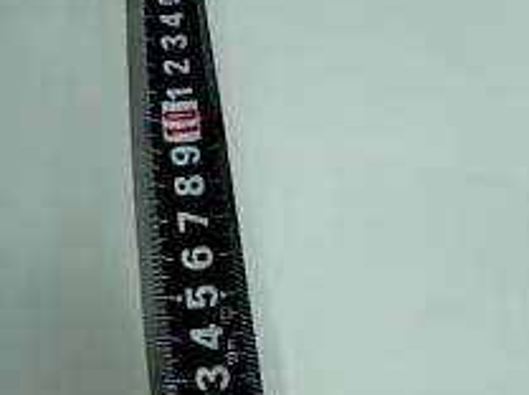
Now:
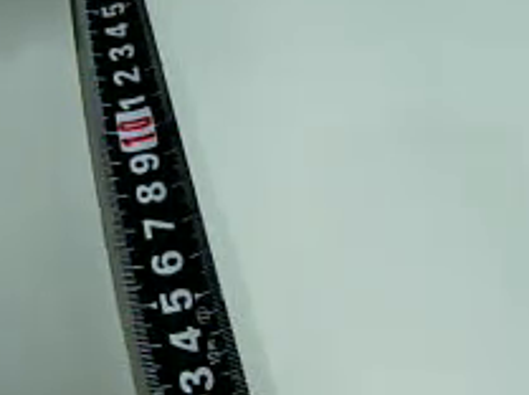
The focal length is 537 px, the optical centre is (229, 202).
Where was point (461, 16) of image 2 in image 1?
out of view
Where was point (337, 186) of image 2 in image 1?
[360, 113]
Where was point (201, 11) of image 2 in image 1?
out of view
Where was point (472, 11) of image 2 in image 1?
out of view
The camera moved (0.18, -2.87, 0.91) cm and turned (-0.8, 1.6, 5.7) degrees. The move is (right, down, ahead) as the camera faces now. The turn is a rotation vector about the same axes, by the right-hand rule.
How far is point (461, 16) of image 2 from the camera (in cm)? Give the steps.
Match in image 1: out of view, so can't triangulate
Depth by eye ~ 17.6 cm
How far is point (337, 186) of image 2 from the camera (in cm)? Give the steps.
Match in image 1: (360, 113)
Lens distortion: small
Corrected for the turn = (360, 113) rotated by (0.8, -1.6, -5.7) degrees = (335, 94)
Shift in y = 94 - 186 = -92 px
Pixels from centre = 94 - 202 = -108 px
Depth = (focal length * move down - pixels from centre * move ahead) / shift = (537 * (-2.87) - (-108) * 0.91) / (-92) = (-1541.19 - (-98.28)) / (-92) = -1442.91 / (-92) = 15.7 cm
